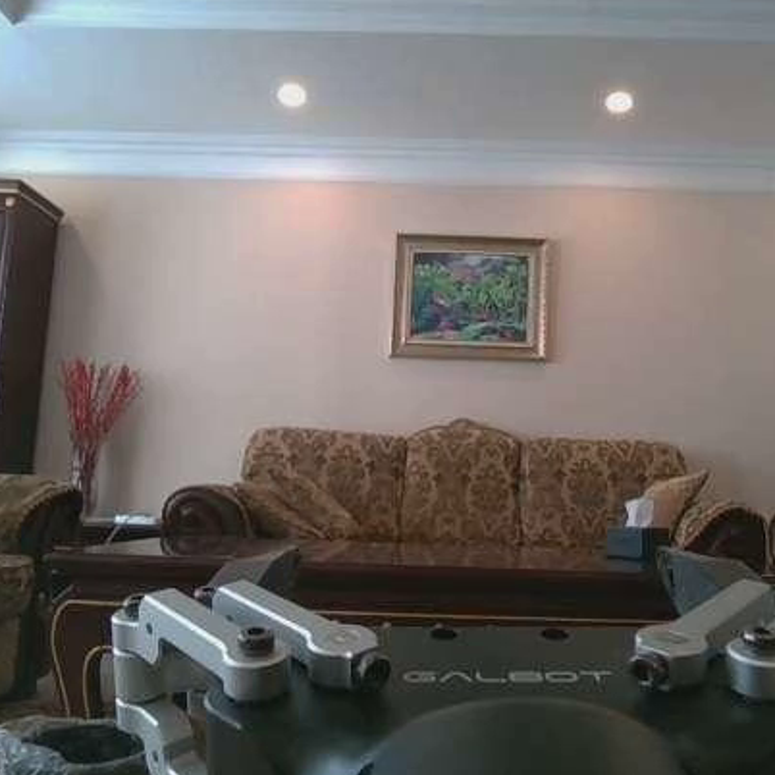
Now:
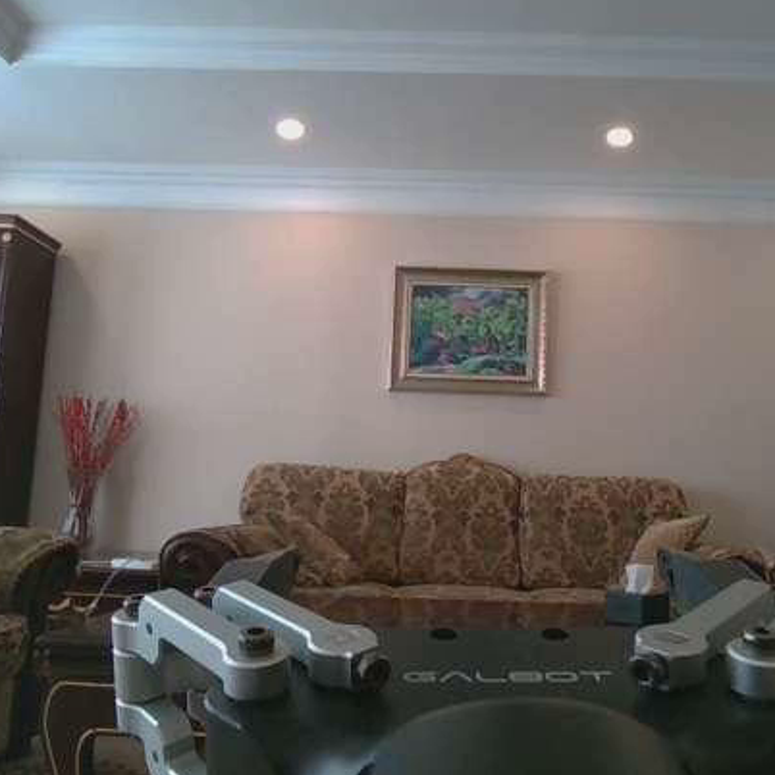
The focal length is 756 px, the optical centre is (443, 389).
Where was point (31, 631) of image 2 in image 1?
[37, 572]
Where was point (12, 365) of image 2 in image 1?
[15, 329]
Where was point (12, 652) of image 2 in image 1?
[18, 589]
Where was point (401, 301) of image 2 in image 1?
[403, 269]
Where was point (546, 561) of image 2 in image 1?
[546, 522]
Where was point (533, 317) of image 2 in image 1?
[533, 284]
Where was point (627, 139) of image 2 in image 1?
[627, 104]
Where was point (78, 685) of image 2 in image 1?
[85, 604]
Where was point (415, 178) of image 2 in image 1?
[416, 147]
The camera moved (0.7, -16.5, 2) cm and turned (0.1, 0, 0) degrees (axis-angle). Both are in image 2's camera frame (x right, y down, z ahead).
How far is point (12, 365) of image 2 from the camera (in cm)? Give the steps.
In image 1: (15, 329)
Lens distortion: small
With the camera's turn undone = (15, 329) rotated by (-0.1, 0, 0) degrees = (15, 330)
Shift in y = 330 − 365 = -35 px
Pixels from centre = 330 − 389 = -59 px
Depth = (focal length × move down − pixels from centre × move ahead) ÷ shift = (756 × (-16.5) − (-59) × 2) ÷ (-35) = (-12474 − (-118)) ÷ (-35) = -12356 ÷ (-35) = 353.0 cm
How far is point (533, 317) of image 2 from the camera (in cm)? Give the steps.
In image 1: (533, 284)
Lens distortion: small
With the camera's turn undone = (533, 284) rotated by (-0.1, 0, 0) degrees = (533, 285)
Shift in y = 285 − 317 = -32 px
Pixels from centre = 285 − 389 = -104 px
Depth = (focal length × move down − pixels from centre × move ahead) ÷ shift = (756 × (-16.5) − (-104) × 2) ÷ (-32) = (-12474 − (-208)) ÷ (-32) = -12266 ÷ (-32) = 383.3 cm
